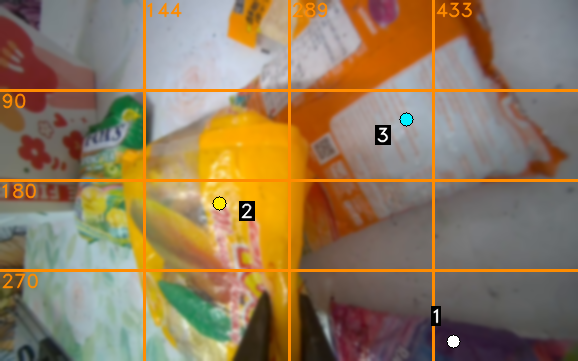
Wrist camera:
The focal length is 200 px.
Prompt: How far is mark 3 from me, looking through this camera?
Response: approximately 3.6 inches

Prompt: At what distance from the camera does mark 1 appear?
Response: approximately 3.5 inches

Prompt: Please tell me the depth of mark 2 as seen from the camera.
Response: approximately 3.8 inches

